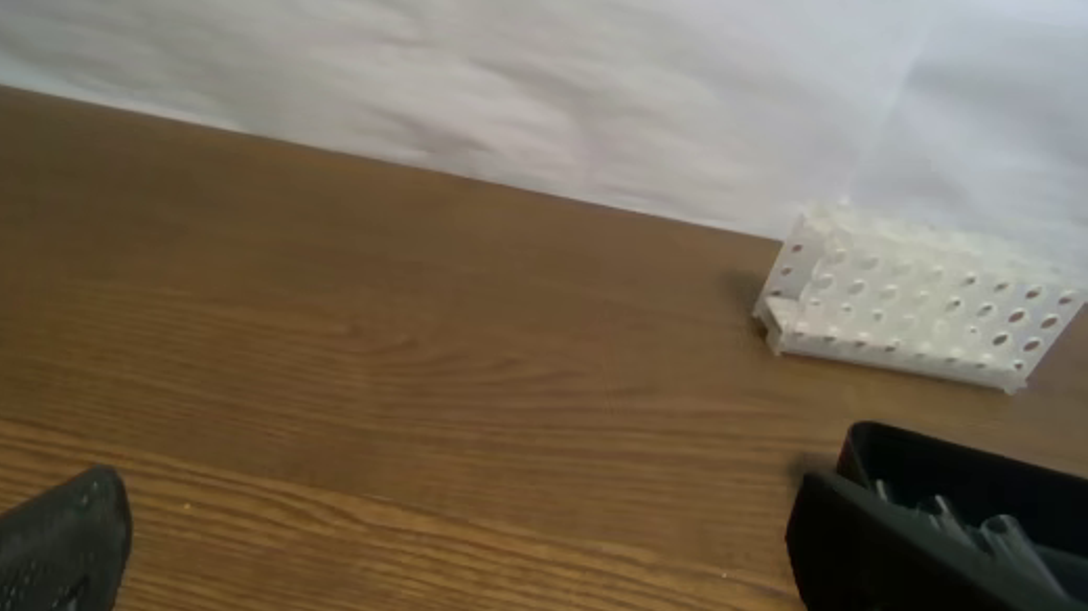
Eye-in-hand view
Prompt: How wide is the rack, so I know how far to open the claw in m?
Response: 0.099

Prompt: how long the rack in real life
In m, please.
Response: 0.188

